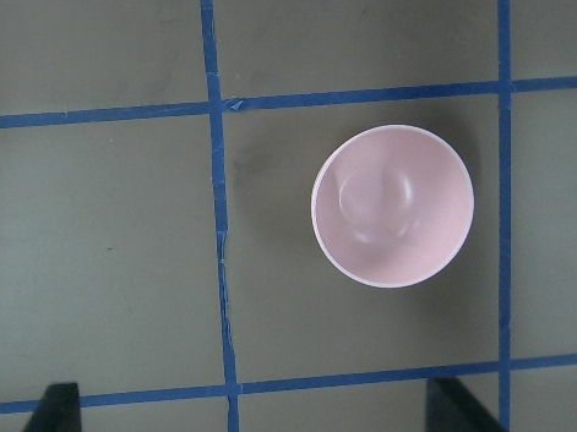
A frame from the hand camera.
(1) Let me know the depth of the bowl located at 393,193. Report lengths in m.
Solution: roughly 0.460 meters
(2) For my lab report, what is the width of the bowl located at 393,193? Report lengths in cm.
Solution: roughly 11.6 centimeters
